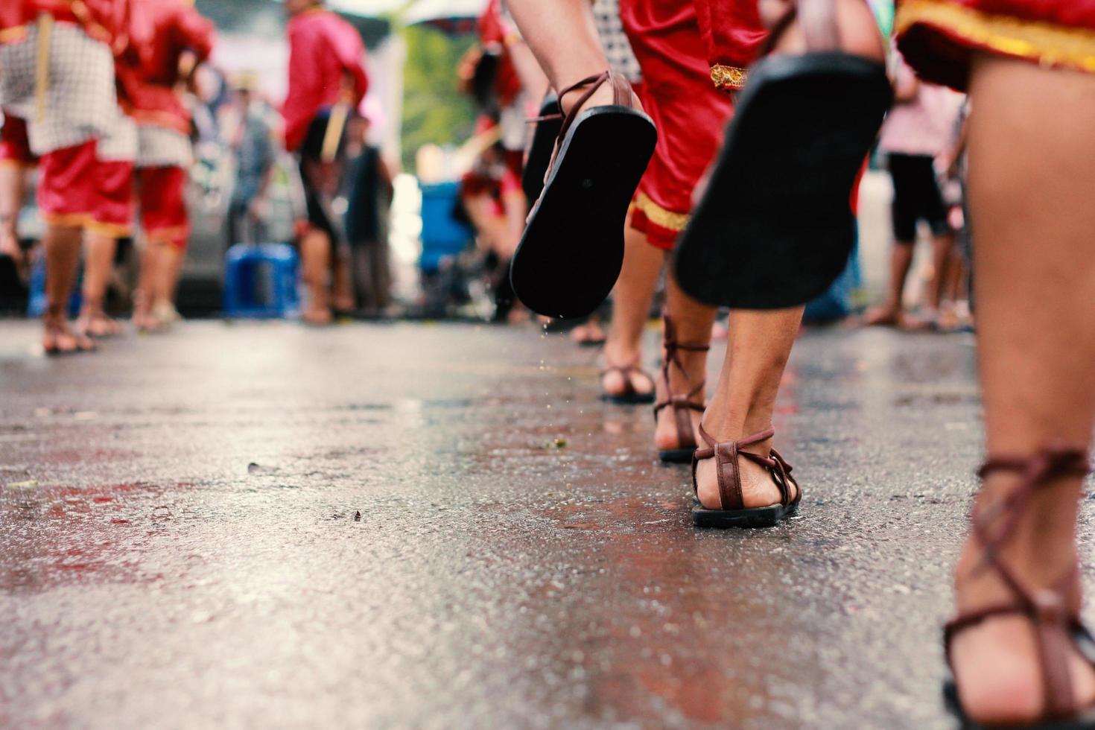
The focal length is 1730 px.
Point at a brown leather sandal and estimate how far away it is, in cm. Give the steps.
Position in the image: (584, 202)
Edges: (549, 314), (623, 78)
Size in pixels = √((623 − 549)² + (314 − 78)²) = 247 px
Physical size ≈ 23.7 cm
Depth = focal length × physical size ÷ size in pixels = 1730 × 23.7 ÷ 247 = 166.0 cm
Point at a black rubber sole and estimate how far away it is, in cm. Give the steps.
Position in the image: (784, 184)
Edges: (727, 305), (845, 55)
Size in pixels = √((845 − 727)² + (305 − 55)²) = 276 px
Physical size ≈ 20.7 cm
Depth = focal length × physical size ÷ size in pixels = 1730 × 20.7 ÷ 276 = 129.8 cm
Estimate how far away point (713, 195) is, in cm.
129.0
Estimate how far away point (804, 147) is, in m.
1.291
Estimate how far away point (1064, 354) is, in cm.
124.6
